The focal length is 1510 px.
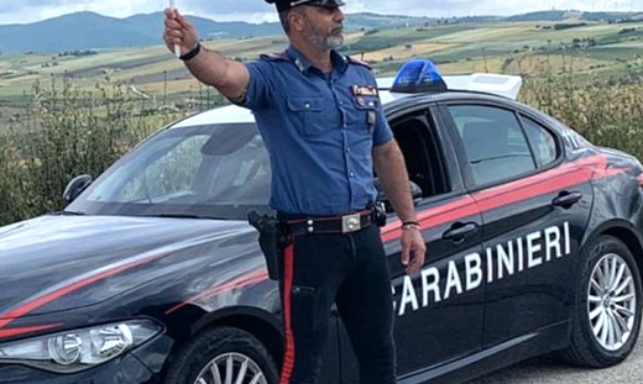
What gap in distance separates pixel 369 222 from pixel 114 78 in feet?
30.2

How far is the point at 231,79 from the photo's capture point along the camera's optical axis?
5178 mm

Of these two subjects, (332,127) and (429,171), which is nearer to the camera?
(332,127)

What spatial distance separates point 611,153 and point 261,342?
3.36 meters

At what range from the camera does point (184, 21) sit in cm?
503

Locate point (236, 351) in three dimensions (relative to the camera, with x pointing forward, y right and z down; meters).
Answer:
(5.86, -0.33, 0.62)

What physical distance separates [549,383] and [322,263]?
9.18 ft

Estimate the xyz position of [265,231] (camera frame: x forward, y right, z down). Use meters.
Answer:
(5.46, -0.20, 0.14)

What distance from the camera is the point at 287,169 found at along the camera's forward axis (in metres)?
5.51

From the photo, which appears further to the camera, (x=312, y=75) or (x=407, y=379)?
(x=407, y=379)

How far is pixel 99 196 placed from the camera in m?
7.28

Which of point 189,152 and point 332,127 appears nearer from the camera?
point 332,127

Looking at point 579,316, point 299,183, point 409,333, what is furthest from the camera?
point 579,316

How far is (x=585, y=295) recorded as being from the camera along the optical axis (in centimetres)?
795

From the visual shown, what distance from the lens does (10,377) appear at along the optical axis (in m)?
5.47

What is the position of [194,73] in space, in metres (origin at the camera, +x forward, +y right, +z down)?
(5.12, -0.43, -0.40)

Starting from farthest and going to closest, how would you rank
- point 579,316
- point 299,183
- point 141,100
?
point 141,100 > point 579,316 > point 299,183

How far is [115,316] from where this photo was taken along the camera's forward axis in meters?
5.58

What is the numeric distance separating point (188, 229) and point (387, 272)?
1.14 metres

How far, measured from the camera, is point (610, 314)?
8.18 m

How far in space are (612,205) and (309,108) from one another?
317 centimetres

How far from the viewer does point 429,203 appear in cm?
706

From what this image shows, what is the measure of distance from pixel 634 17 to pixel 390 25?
12.1 metres
